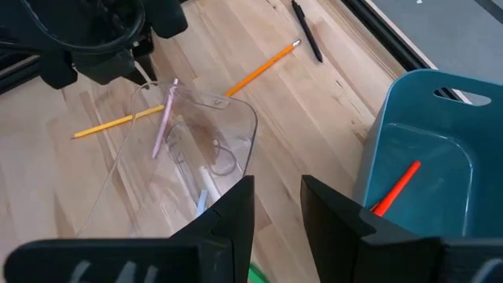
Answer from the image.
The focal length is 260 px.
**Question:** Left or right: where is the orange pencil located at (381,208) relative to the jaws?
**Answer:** In this image, the orange pencil located at (381,208) sits on the gripper's right.

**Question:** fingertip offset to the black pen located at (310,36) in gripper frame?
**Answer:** To touch the black pen located at (310,36), the robot must shift its gripper 8.6cm right, 7.3cm up and 40.3cm forward.

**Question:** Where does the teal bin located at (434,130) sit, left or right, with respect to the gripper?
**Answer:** Relative to the gripper, the teal bin located at (434,130) is on the right.

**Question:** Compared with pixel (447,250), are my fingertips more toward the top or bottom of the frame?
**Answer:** The fingertips are closer to the top edge than pixel (447,250).

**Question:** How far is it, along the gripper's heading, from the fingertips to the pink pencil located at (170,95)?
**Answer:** The approach depth from the fingertips to the pink pencil located at (170,95) is about 35.1cm.

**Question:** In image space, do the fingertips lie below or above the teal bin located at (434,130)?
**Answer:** In the frame, the fingertips are below the teal bin located at (434,130).

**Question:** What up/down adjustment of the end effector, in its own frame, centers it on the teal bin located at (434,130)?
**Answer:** In the end effector's frame, the vertical correction needed to align with the teal bin located at (434,130) is 6.2cm down.

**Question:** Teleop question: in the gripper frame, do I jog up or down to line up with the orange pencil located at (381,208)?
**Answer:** In the gripper's own frame, pointing straight at the orange pencil located at (381,208) requires the gripper to move down.

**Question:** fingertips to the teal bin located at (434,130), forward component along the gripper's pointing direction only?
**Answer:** In the pointing direction, the distance still to close between the jaws and the teal bin located at (434,130) is 27.0cm.

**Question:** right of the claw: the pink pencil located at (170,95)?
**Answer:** no

